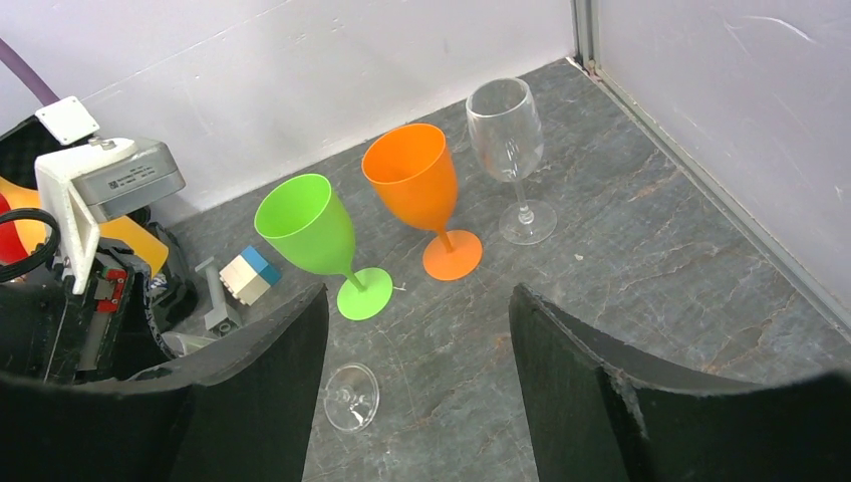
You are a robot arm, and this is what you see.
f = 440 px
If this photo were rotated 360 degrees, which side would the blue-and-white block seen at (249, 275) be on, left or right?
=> left
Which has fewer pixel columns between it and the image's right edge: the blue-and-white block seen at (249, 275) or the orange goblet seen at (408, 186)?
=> the orange goblet
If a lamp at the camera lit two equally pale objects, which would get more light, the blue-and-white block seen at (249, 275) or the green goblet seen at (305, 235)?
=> the green goblet
